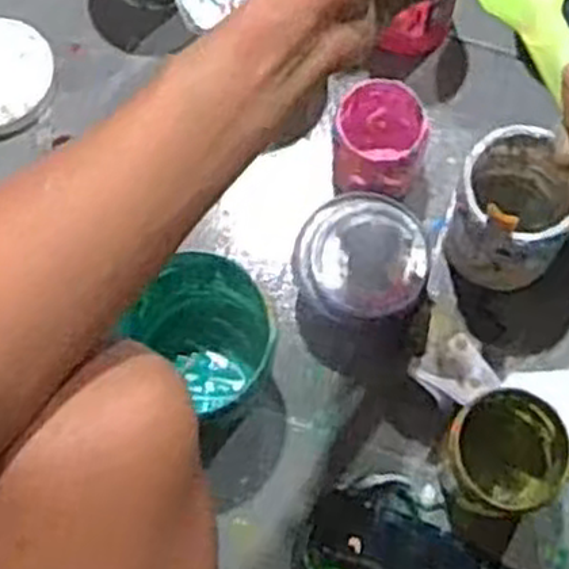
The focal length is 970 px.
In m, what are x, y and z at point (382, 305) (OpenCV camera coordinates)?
(0.079, 0.016, 0.785)

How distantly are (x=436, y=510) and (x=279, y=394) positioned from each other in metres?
0.156

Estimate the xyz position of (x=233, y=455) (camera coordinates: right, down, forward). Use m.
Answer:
(-0.039, 0.136, 0.825)

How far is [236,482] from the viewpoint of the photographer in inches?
32.38

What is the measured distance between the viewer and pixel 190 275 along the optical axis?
31.68 inches

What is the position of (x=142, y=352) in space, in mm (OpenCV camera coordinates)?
(-63, 30, 457)

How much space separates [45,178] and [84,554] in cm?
15.7

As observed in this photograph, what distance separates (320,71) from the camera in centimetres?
46.5

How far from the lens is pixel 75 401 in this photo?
1.411 ft

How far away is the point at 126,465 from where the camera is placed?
1.422 ft

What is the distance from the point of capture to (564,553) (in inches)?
31.31

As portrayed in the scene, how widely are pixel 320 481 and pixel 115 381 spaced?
0.406 metres

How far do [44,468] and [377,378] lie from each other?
44.0 cm

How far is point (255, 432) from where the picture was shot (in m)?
0.829

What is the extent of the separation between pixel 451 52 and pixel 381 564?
474mm

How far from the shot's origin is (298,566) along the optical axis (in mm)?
802

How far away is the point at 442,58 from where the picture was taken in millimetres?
934
